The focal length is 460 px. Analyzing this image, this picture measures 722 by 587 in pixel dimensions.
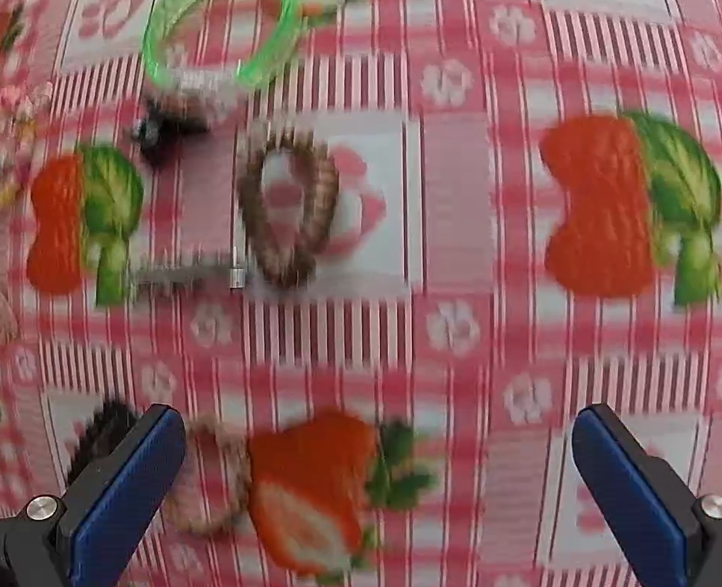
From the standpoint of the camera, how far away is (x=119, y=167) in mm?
193

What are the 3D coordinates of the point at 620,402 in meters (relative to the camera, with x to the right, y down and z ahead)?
(0.104, 0.045, 0.160)

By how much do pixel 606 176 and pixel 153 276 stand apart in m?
0.193

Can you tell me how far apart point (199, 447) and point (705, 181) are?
0.823ft

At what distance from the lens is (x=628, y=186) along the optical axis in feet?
0.513

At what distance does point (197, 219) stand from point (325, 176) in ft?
0.205

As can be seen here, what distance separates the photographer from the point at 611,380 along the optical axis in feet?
0.527

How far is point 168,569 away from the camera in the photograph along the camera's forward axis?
19.8 cm

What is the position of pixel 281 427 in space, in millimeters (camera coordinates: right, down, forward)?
(-33, 55, 182)

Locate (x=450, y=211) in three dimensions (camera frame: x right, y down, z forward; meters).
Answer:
(0.034, -0.031, 0.168)

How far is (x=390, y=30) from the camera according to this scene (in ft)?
0.557

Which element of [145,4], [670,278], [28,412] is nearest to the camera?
[670,278]

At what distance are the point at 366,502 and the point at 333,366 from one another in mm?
60

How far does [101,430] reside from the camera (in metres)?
0.192

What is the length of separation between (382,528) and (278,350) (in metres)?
0.088

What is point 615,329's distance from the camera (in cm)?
16.0

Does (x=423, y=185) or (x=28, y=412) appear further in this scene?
(x=28, y=412)

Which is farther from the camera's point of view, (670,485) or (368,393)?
(368,393)

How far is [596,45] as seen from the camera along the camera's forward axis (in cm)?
15.5

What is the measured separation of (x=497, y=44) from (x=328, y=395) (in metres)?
0.158

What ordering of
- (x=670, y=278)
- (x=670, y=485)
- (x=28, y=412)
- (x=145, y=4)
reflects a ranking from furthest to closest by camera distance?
(x=28, y=412) > (x=145, y=4) > (x=670, y=278) > (x=670, y=485)

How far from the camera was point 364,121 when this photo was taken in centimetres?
17.3

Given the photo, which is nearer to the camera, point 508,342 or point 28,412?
point 508,342
